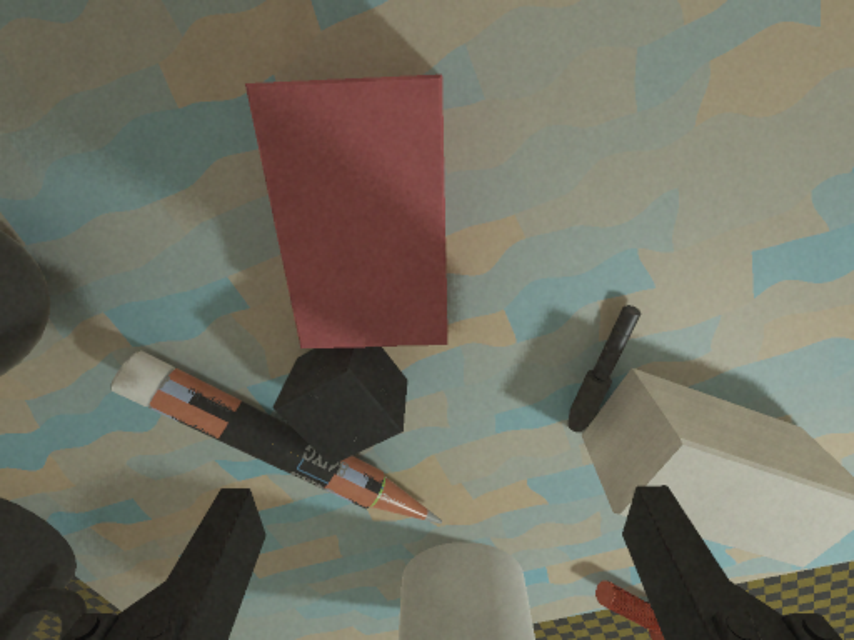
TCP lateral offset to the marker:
left: 7.0 cm
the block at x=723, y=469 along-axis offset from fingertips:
1.7 cm
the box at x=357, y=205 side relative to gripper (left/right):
left
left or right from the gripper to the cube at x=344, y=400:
left
